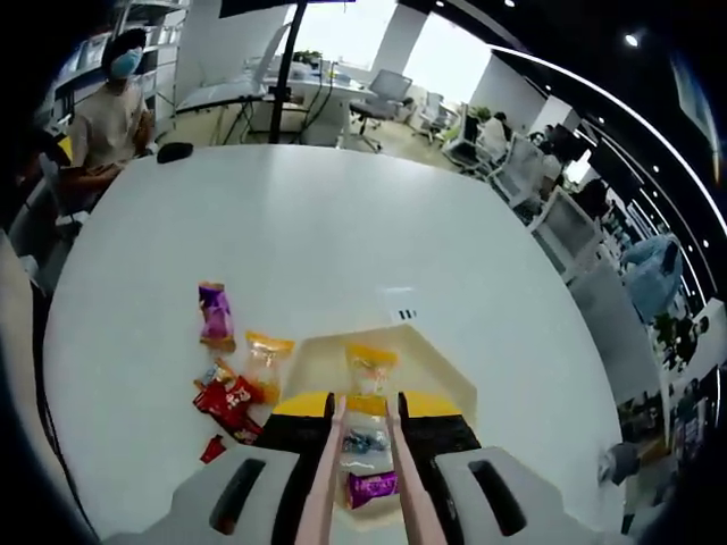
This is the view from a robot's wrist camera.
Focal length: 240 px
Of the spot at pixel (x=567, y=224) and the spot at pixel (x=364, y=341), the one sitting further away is the spot at pixel (x=567, y=224).
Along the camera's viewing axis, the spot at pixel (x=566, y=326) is 16.7 inches out.
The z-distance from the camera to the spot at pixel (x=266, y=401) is 7.4 inches.
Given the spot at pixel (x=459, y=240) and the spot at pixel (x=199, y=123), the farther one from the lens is the spot at pixel (x=199, y=123).
